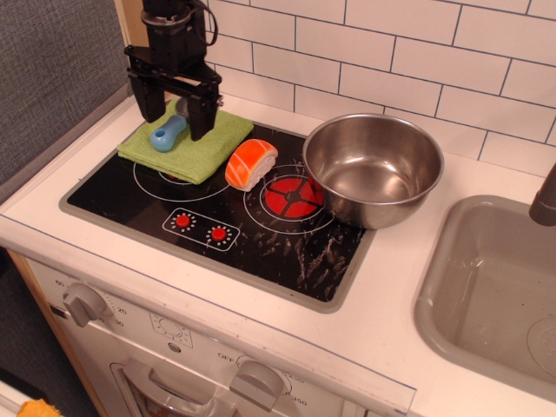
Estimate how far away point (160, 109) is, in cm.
51.5
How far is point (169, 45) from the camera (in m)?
0.434
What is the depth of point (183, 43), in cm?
44.3
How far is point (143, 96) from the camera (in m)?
0.486
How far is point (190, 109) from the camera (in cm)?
46.2
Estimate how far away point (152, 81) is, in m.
0.480
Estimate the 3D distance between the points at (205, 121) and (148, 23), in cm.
10.1
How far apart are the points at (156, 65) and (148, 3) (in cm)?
5.5
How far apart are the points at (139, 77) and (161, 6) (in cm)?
8.1
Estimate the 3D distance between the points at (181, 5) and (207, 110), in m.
0.089
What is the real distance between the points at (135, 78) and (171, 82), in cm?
3.4
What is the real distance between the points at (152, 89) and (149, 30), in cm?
6.9
